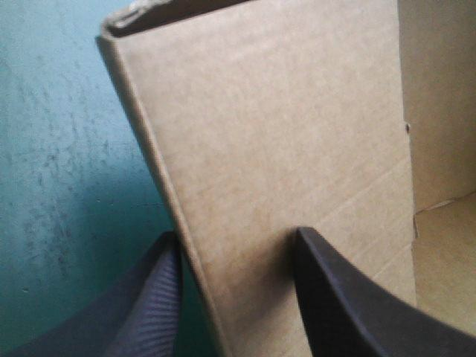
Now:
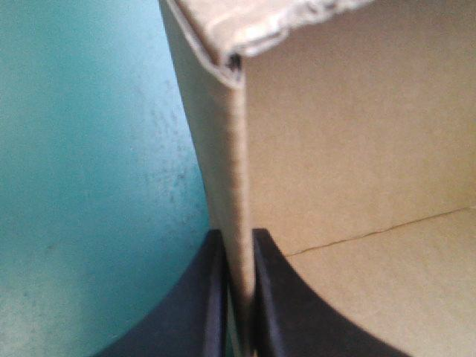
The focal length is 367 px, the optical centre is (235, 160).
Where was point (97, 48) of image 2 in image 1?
out of view
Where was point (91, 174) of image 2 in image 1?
out of view
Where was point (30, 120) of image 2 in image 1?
out of view
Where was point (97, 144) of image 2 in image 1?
out of view
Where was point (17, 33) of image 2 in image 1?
out of view
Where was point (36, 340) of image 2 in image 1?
out of view
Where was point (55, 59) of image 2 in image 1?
out of view
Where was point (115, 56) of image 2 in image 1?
out of view
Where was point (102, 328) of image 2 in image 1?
out of view
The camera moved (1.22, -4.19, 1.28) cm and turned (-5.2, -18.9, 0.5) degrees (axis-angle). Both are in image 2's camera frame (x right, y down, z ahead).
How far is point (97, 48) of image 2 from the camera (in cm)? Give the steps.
Match in image 1: out of view, so can't triangulate
Estimated depth ≈ 32.0 cm
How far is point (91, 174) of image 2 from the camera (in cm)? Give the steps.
Match in image 1: out of view, so can't triangulate
Estimated depth ≈ 29.5 cm
